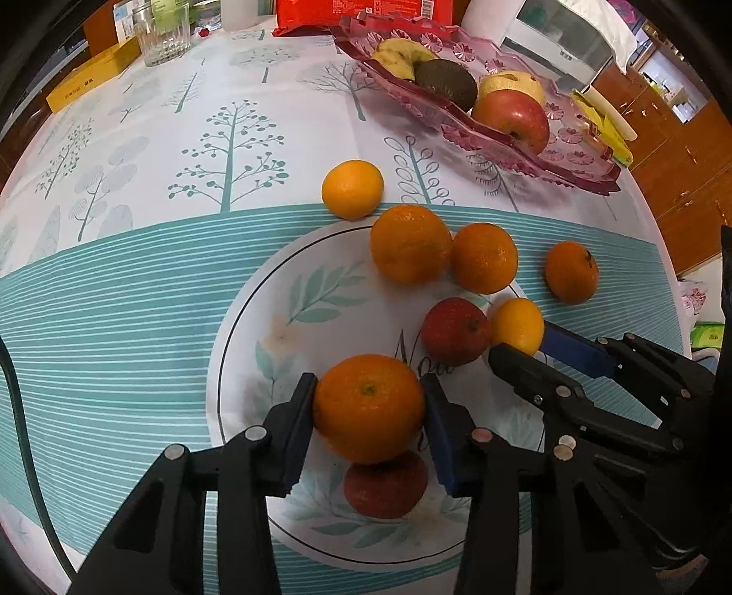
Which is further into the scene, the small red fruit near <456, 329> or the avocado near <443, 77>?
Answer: The avocado
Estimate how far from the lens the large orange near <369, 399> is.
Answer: 0.095 m
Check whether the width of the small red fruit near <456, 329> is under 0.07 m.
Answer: Yes
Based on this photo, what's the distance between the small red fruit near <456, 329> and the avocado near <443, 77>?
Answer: 0.182 m
